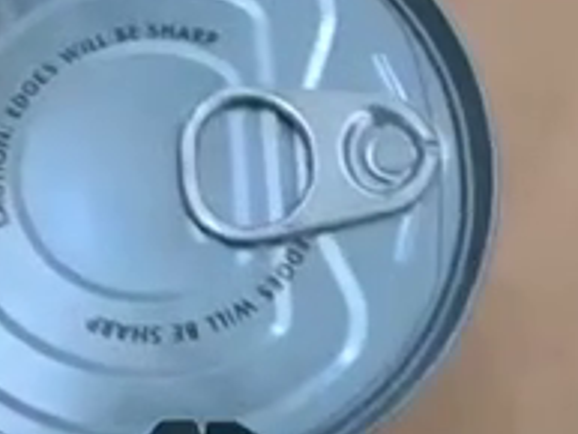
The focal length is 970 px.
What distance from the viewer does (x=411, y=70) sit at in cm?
14.5

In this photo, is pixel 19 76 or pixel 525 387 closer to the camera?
pixel 19 76

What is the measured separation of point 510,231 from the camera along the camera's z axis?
0.531ft

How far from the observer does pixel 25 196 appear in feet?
0.429

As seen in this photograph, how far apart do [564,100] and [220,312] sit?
0.072 meters

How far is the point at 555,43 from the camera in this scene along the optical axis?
0.565 feet

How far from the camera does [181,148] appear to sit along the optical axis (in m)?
0.135

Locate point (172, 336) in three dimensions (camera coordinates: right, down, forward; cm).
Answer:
(-1.6, 1.6, 13.0)

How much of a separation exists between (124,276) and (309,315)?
0.026 meters

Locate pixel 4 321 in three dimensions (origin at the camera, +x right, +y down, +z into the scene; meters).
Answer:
(-0.039, 0.014, 0.127)

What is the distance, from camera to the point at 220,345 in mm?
131

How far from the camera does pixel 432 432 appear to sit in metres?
0.151

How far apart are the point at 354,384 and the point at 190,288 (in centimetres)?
2.6

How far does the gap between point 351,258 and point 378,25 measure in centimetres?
3.4

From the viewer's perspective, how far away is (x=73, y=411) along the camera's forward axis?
0.126 meters

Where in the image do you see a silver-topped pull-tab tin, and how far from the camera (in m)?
(160,175), 0.134 m

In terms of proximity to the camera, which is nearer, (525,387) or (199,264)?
(199,264)
